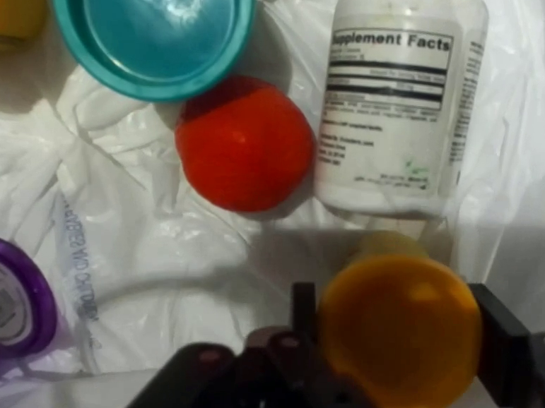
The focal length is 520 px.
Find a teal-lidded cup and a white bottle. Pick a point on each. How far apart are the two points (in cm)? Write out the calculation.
Teal-lidded cup: at (156, 38), depth ~ 13.7 cm
White bottle: at (408, 34), depth ~ 14.0 cm
Difference across the image ~ 6.7 cm
Depth difference = 14.0 - 13.7 = 0.3 cm
Total distance = sqrt(difference across the image**2 + depth difference**2) = sqrt(6.7**2 + 0.3**2) = 6.7 cm
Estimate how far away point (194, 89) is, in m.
0.14
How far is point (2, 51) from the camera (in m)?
0.18
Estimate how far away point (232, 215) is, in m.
0.20
